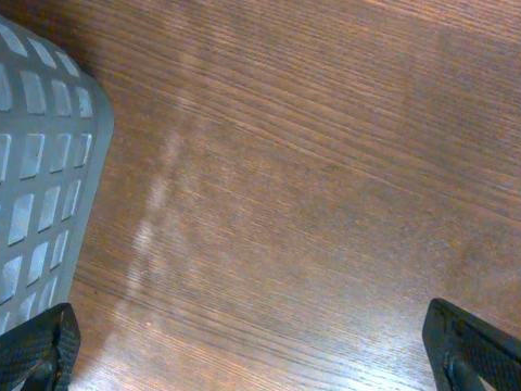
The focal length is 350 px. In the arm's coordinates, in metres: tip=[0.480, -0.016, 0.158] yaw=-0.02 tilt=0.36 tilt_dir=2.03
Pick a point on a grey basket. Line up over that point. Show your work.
Grey basket: at (10, 113)
Where the gripper would land: (290, 212)
Error right in the image ~ -0.116 m
Error up in the image ~ 0.060 m
Image right, in the arm's axes = (cos(yaw), sin(yaw)) = (cos(-0.02), sin(-0.02)) = (1.000, -0.020)
Image up, in the arm's axes = (-sin(yaw), cos(yaw)) = (0.020, 1.000)
Move = error right * image right + error up * image up = -0.116 * (1.000, -0.020) + 0.060 * (0.020, 1.000) = (-0.115, 0.062) m
New position = tip + move = (0.480, -0.016) + (-0.115, 0.062) = (0.365, 0.046) m
Length of the move = sqrt((-0.115)**2 + 0.062**2) = 0.131 m
Lined up before moving (within 0.02 m)? 0.131 >= 0.02, so no
